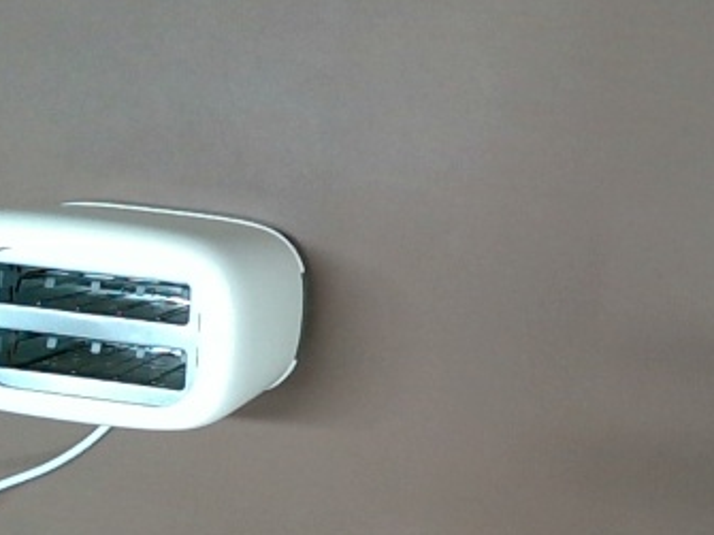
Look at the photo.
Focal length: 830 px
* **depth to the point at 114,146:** 70 cm
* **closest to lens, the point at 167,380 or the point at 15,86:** the point at 167,380
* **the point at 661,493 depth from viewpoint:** 63 cm
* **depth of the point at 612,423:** 64 cm
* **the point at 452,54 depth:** 64 cm
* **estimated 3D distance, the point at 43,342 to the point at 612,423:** 42 cm
